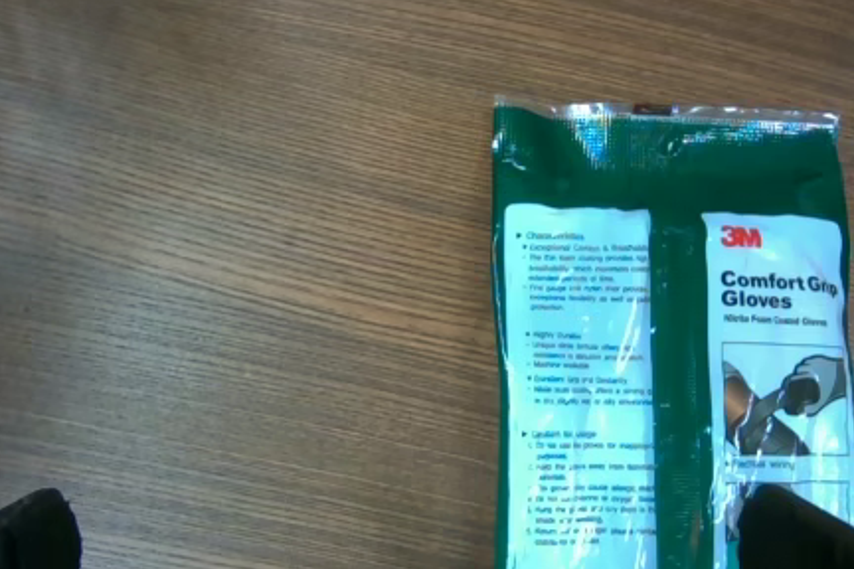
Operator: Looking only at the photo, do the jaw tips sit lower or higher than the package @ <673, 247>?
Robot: lower
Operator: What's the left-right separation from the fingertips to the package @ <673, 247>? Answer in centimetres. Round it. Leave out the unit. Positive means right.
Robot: 9
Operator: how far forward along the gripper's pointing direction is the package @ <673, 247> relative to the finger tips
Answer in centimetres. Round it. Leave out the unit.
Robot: 14
